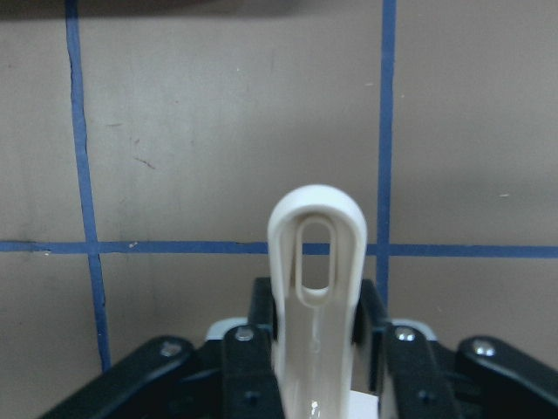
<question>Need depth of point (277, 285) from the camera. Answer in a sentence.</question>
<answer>The z-distance from the camera to point (277, 285) is 13.5 centimeters.</answer>
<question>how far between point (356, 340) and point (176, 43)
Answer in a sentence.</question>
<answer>Between point (356, 340) and point (176, 43), the distance is 25.5 centimeters.</answer>
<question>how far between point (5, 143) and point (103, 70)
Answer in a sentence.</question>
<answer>The distance from point (5, 143) to point (103, 70) is 10.1 centimeters.</answer>
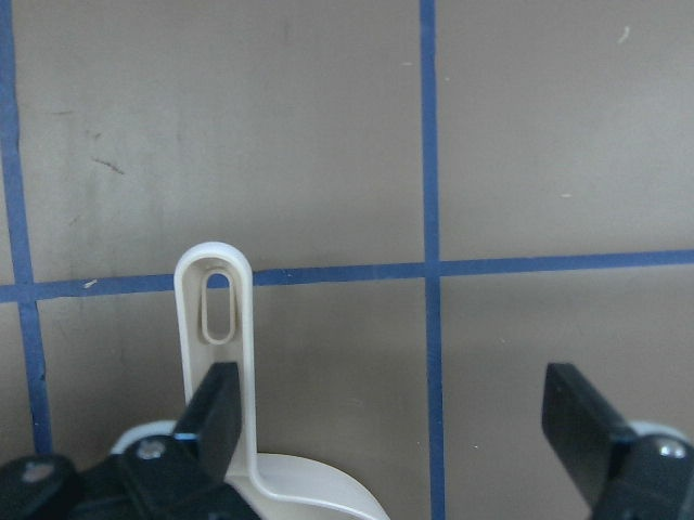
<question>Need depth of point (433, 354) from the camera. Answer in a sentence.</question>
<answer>The z-distance from the camera to point (433, 354) is 31.0 centimeters.</answer>
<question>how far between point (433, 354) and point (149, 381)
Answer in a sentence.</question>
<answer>Between point (433, 354) and point (149, 381), the distance is 16.9 centimeters.</answer>
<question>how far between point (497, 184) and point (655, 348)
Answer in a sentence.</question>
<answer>The distance from point (497, 184) to point (655, 348) is 15.3 centimeters.</answer>
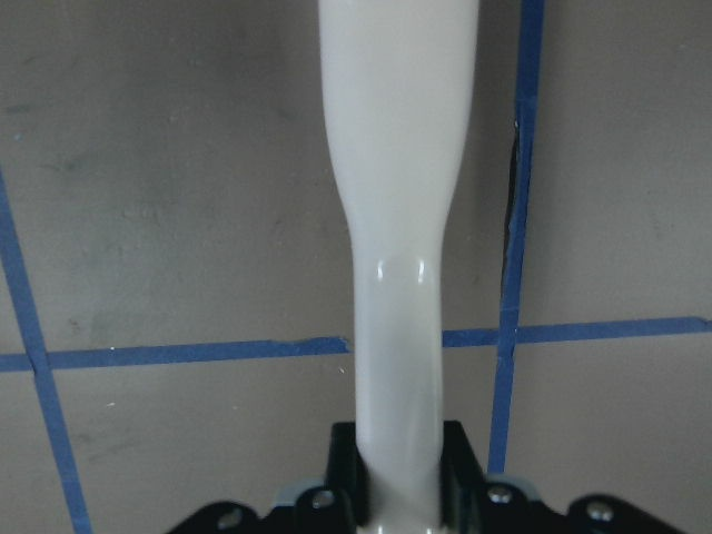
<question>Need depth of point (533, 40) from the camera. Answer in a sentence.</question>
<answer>The z-distance from the camera to point (533, 40) is 21.9 centimeters.</answer>
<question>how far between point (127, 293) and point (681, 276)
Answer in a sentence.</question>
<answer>Between point (127, 293) and point (681, 276), the distance is 27.8 centimeters.</answer>
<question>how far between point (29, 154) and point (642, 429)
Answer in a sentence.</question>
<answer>The distance from point (29, 154) to point (642, 429) is 34.7 centimeters.</answer>
